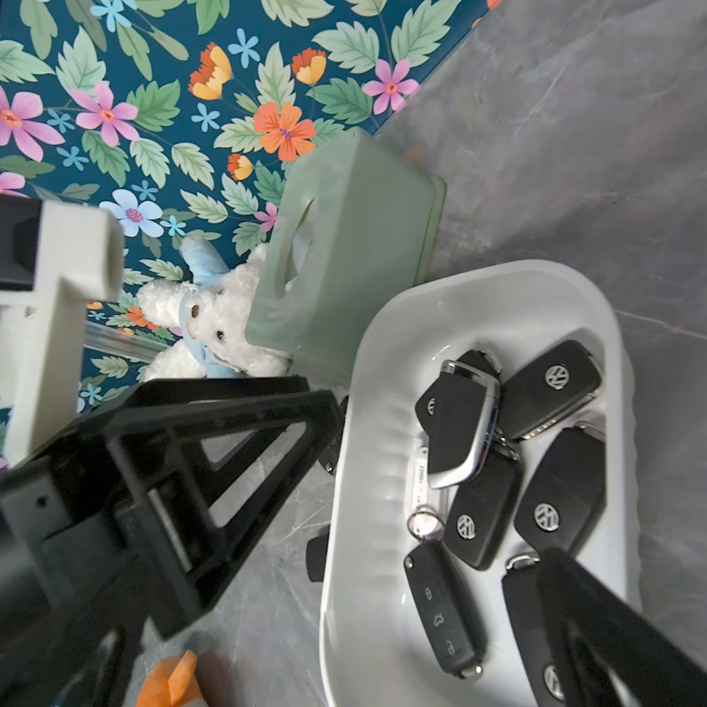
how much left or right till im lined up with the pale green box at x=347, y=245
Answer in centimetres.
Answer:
right 1.3 centimetres
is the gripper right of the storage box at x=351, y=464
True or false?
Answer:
false
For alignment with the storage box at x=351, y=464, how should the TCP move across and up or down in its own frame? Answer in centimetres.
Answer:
right 1.4 centimetres, down 9.7 centimetres
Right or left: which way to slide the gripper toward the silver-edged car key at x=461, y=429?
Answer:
right
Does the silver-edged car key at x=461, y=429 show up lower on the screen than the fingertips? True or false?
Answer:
false
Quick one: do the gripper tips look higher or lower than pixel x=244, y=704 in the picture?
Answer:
higher
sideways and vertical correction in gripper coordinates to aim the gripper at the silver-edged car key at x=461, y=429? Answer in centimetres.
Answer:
right 8.0 centimetres, down 6.5 centimetres
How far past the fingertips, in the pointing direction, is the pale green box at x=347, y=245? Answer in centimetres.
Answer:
24.4 centimetres
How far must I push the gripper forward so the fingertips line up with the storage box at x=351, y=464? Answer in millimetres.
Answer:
141 millimetres
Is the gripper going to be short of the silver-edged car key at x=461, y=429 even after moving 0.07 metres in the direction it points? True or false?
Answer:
true
